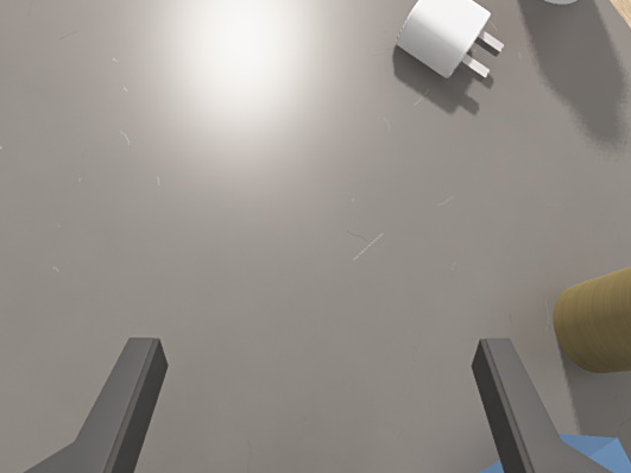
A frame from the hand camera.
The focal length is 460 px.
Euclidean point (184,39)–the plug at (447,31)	12.8 centimeters
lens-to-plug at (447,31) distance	23.0 centimeters
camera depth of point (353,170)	21.9 centimeters
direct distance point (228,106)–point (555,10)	22.3 centimeters
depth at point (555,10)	29.3 centimeters
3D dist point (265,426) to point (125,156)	12.4 centimeters
